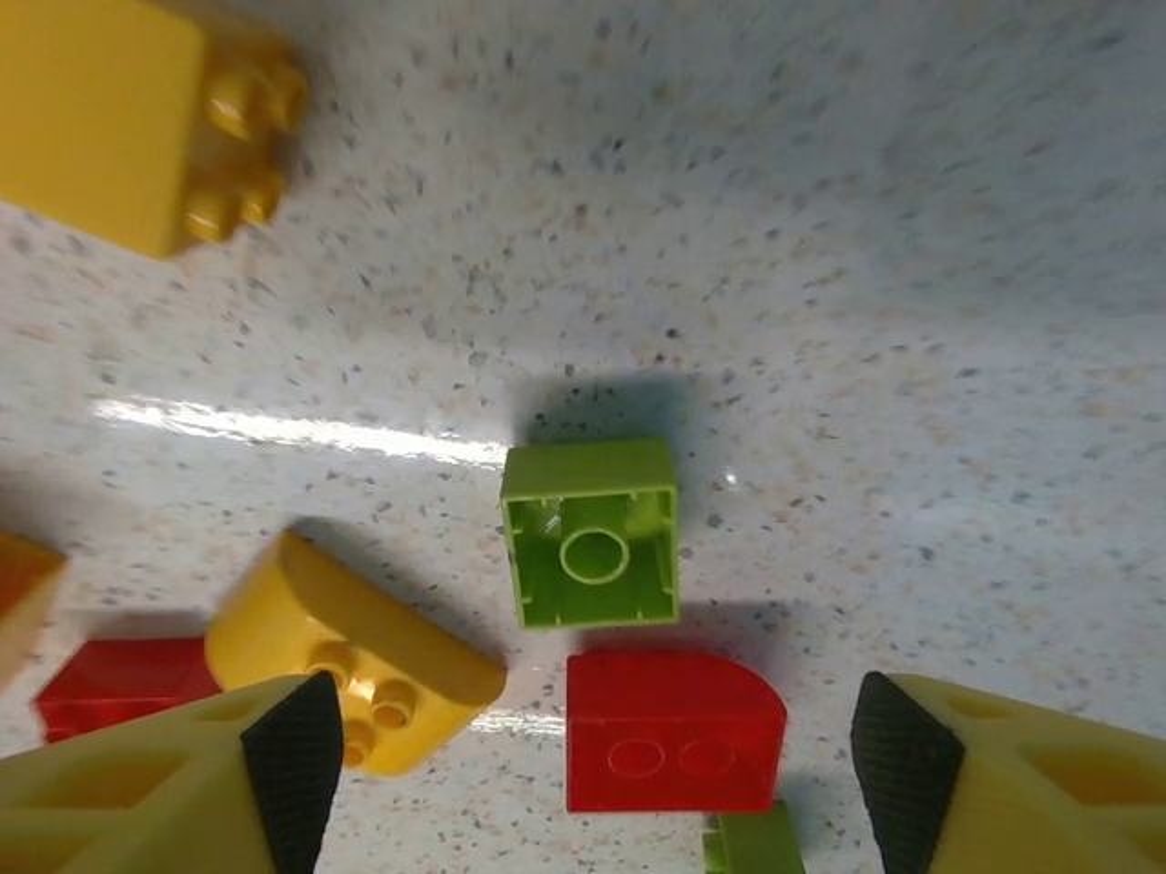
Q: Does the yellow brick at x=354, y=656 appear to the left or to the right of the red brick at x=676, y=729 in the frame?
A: Left.
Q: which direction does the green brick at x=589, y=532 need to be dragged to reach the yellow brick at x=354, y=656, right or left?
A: Left.
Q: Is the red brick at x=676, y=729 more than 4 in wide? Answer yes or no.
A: No.
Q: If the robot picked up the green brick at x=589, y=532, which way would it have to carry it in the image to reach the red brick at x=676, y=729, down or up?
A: Down.
